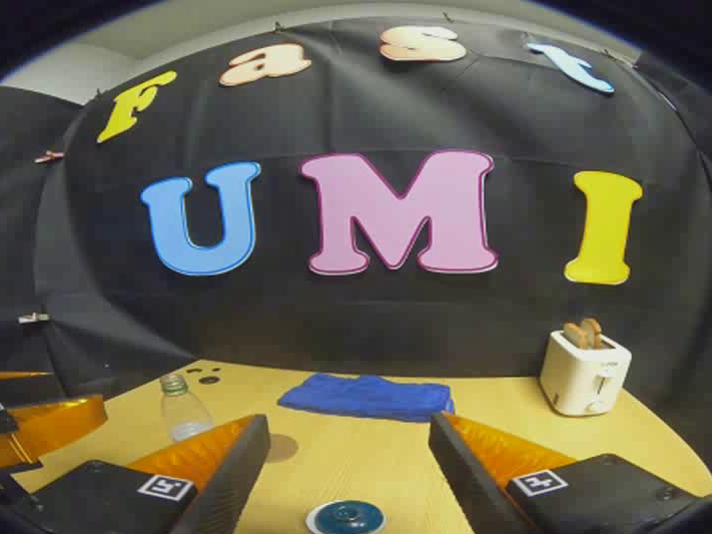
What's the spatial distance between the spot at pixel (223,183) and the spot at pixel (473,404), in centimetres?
81.1 cm.

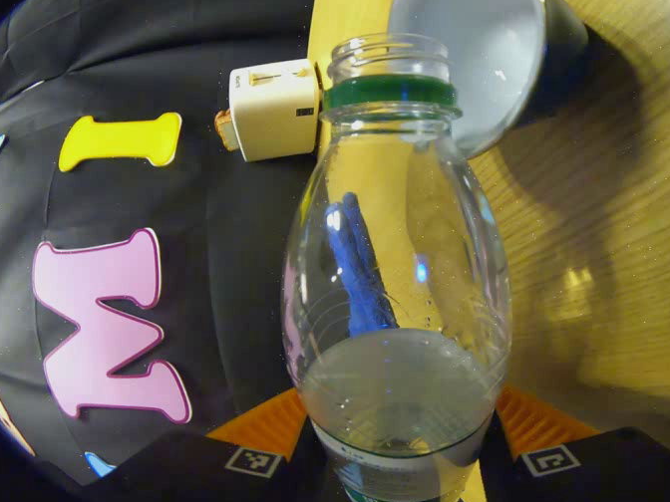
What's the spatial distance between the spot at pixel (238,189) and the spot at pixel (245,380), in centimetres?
39.0 cm.

